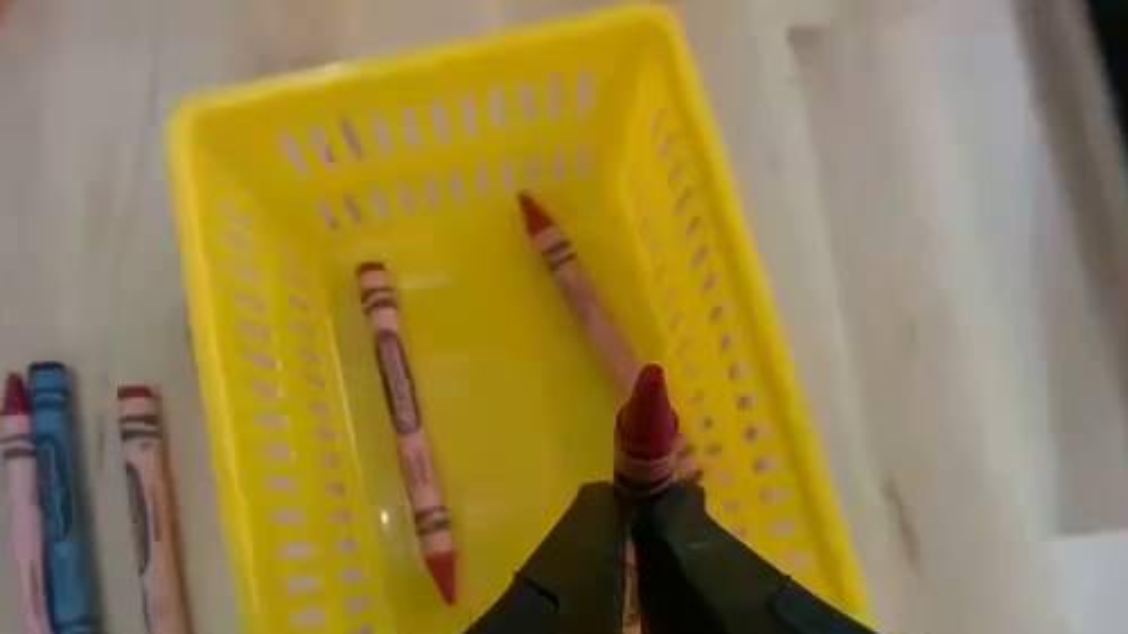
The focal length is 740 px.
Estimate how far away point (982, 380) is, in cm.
20.6
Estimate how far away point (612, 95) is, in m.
0.178
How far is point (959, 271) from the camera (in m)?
0.213
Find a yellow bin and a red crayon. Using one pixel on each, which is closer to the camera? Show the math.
Yellow bin: pixel (265, 159), depth ≈ 16.8 cm
Red crayon: pixel (644, 429), depth ≈ 9.5 cm
Comparison: 9.5 < 16.8
Answer: red crayon
